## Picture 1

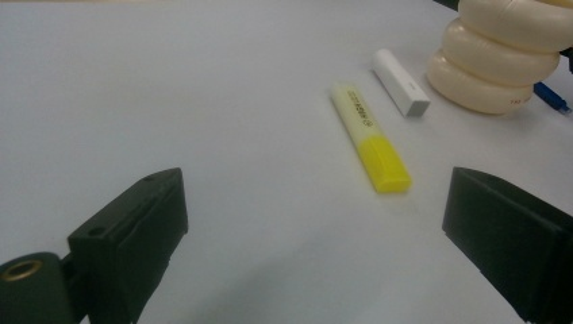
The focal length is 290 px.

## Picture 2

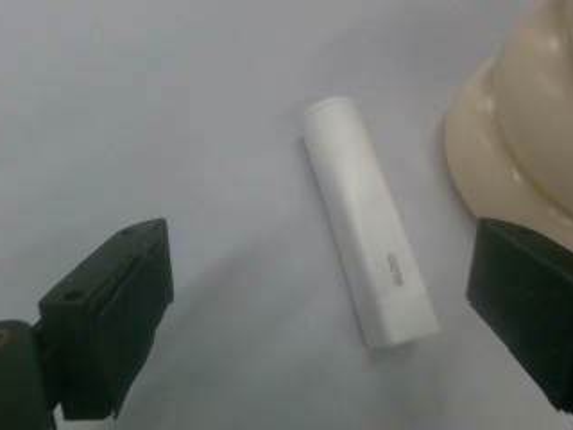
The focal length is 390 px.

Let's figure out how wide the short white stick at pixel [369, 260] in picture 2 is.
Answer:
23 millimeters
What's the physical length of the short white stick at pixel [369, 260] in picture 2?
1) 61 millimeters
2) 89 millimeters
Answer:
2) 89 millimeters
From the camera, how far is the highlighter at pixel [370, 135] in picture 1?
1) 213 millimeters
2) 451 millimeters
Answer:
1) 213 millimeters
